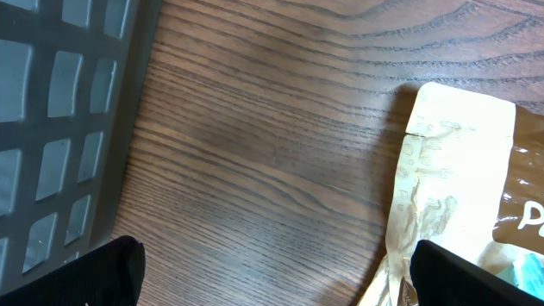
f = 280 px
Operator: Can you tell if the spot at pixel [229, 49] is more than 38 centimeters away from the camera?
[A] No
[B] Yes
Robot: [A]
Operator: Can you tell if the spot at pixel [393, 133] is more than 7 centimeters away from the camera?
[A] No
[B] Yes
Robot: [B]
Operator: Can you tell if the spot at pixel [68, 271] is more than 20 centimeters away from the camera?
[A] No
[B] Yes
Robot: [A]
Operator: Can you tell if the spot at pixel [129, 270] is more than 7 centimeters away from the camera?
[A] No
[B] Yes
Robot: [B]
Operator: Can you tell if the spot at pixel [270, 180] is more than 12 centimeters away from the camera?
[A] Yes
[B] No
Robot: [A]
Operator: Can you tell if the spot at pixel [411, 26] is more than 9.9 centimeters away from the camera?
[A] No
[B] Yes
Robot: [B]
